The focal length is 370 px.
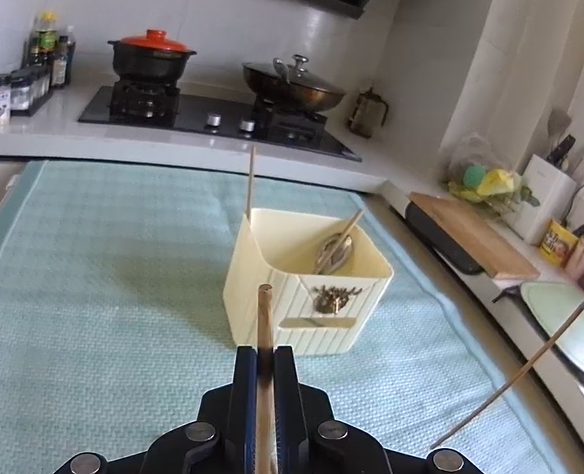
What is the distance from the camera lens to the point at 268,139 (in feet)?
3.10

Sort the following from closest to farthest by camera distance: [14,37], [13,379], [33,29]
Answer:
[13,379], [14,37], [33,29]

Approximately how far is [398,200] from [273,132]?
0.39 metres

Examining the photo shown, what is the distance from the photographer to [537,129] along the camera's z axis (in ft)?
3.13

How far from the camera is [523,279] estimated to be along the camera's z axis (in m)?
0.69

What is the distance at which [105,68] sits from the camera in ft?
3.49

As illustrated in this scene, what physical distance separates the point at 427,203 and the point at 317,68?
2.520 ft

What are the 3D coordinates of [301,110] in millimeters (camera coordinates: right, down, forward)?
(30, -366, 1037)

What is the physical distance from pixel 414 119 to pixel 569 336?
889 mm

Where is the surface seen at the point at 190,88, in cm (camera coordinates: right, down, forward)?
(-34.8, -53.1, 120.8)

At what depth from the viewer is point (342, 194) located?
922 mm

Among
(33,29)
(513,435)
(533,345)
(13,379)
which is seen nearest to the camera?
(13,379)

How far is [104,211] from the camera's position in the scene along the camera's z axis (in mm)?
565

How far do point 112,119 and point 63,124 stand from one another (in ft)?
0.40

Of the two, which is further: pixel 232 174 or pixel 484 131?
pixel 484 131

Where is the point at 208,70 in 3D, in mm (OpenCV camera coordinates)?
(-283, -598, 1208)

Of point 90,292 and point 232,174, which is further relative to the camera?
point 232,174

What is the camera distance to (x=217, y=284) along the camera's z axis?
50.5 centimetres

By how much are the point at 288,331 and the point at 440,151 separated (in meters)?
0.92

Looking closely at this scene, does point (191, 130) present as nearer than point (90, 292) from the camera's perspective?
No

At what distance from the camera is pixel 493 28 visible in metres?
0.91

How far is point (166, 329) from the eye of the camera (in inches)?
15.89

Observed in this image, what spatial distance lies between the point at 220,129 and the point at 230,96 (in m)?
0.44
